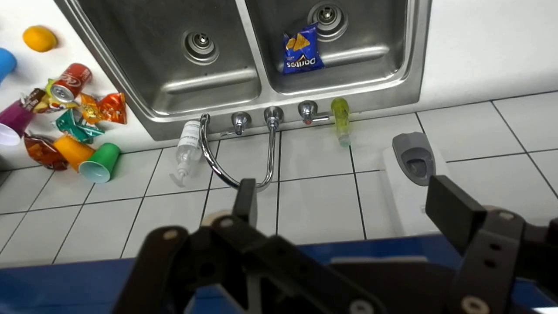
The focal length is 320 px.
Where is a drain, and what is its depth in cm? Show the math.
Location: (200, 47)
Endpoints: (183, 48), (218, 48)
Apparent size = 218 - 183 = 35 px
Physical size ~ 10.0 cm
Depth = focal length * physical size / apparent size = 320 * 10.0 / 35 = 91.4 cm
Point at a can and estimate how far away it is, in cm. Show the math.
Location: (66, 87)
Endpoints: (56, 99), (86, 66)
Apparent size = sqrt((86 - 56)**2 + (99 - 66)**2) = 45 px
Physical size ~ 11.4 cm
Depth = focal length * physical size / apparent size = 320 * 11.4 / 45 = 81.1 cm
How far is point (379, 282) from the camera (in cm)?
8.8
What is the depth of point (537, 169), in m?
0.709
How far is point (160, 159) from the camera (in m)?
1.023
